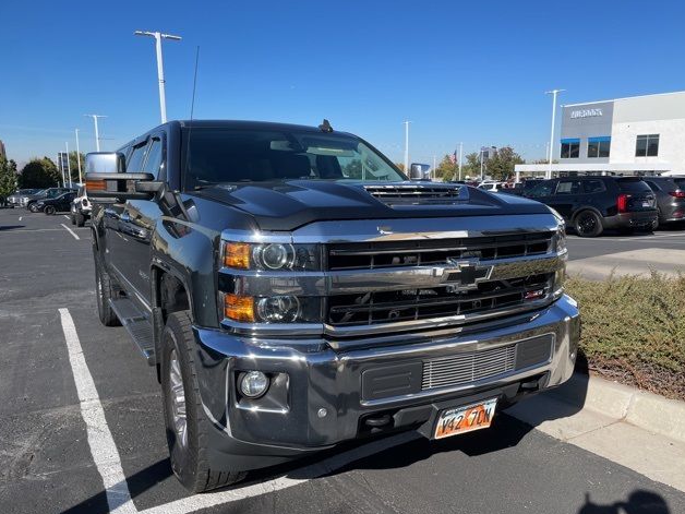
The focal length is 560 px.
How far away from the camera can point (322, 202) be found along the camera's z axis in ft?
8.42

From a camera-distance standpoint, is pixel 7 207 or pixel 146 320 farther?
pixel 7 207

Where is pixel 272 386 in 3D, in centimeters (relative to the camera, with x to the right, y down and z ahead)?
(-29, 54, 231)

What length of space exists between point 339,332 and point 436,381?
535 millimetres

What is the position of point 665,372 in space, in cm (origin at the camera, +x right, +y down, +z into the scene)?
(226, 81, 390)

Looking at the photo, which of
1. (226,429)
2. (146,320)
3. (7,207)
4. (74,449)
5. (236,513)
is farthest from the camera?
(7,207)

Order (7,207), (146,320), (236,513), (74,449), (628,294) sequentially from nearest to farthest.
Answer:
(236,513) < (74,449) < (146,320) < (628,294) < (7,207)

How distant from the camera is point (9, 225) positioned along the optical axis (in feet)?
84.6

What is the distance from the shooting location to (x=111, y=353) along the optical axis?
17.8 feet

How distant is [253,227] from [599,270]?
26.2ft

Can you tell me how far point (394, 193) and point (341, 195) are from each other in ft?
1.10

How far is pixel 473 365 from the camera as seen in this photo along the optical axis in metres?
2.66

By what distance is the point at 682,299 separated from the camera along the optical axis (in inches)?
185

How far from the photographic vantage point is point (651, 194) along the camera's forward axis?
15481 millimetres

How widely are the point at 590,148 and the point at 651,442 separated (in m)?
59.3

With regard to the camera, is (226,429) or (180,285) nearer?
(226,429)

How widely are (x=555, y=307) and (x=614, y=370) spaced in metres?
1.40

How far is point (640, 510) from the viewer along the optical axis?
9.24 ft

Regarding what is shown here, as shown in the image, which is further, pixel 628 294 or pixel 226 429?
pixel 628 294

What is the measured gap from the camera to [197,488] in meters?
2.76

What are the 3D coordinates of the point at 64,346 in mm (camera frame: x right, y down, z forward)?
(-2838, 914, 5684)

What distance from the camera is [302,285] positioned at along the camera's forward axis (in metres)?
2.33

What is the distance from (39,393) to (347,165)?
302 cm
